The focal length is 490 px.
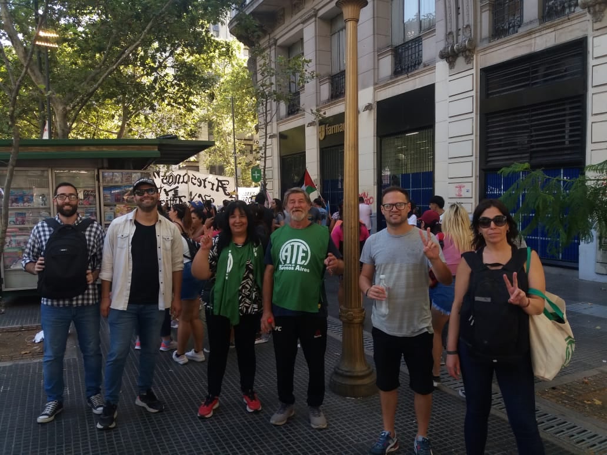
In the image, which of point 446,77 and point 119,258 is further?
point 446,77

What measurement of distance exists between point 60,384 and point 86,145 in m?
5.47

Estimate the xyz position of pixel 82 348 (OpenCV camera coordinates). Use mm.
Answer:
(-1842, 1013, 4090)

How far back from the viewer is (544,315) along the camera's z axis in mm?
2701

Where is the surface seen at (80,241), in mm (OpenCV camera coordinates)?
(-1800, 111, 3953)

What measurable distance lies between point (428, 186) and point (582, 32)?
219 inches

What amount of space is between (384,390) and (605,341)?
4.13 metres

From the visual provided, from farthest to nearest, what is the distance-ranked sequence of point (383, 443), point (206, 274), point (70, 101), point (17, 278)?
point (70, 101) → point (17, 278) → point (206, 274) → point (383, 443)

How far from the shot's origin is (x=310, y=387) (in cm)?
392

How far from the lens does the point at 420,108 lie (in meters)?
14.2

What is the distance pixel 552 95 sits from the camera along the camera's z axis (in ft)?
34.8

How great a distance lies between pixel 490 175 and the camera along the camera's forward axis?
39.9ft

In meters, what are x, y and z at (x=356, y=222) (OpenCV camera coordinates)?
(0.48, -0.05, 4.47)

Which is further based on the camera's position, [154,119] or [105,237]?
[154,119]

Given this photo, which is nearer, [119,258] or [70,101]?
[119,258]

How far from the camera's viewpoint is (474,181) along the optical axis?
1239 centimetres

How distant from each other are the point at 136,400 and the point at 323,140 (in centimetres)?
1580

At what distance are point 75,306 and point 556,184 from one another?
4.14 m

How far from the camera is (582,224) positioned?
4.06 meters

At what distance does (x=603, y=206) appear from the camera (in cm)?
401

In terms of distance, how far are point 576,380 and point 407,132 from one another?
11209mm

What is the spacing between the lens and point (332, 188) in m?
19.3

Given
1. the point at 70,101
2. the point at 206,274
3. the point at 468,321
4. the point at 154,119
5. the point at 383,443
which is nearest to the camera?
the point at 468,321
